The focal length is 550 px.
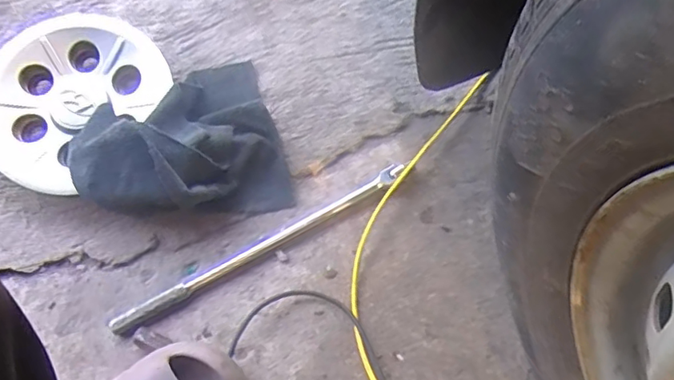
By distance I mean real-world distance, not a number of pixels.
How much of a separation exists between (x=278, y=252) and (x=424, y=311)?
20.1cm

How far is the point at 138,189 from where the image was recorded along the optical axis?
0.703 m

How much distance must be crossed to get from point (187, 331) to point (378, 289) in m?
0.242

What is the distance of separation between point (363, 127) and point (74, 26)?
434mm

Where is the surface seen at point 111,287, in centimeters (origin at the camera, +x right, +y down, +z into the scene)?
(-29.2, 12.6, 70.8)

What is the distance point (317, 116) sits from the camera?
785 mm

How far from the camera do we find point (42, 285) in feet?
2.323

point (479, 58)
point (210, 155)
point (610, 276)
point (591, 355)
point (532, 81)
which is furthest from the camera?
point (210, 155)

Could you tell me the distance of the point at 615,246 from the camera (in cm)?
35.0

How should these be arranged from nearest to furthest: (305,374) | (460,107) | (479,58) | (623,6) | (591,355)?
(623,6) → (591,355) → (479,58) → (305,374) → (460,107)

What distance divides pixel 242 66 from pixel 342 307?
1.242ft

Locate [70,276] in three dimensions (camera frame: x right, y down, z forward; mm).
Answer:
(-348, 112, 715)

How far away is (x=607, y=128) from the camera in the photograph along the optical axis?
10.48 inches

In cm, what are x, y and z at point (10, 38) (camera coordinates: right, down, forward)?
(-46.0, -21.3, 77.2)

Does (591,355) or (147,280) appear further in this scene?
(147,280)

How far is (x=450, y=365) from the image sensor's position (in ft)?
2.131

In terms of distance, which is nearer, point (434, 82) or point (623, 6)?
point (623, 6)

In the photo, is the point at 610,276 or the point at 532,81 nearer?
the point at 532,81

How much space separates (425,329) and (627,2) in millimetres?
517

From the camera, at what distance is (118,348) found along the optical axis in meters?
0.669

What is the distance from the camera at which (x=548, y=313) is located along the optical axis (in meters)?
0.437

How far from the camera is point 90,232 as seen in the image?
28.34 inches

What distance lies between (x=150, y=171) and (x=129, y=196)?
52 mm
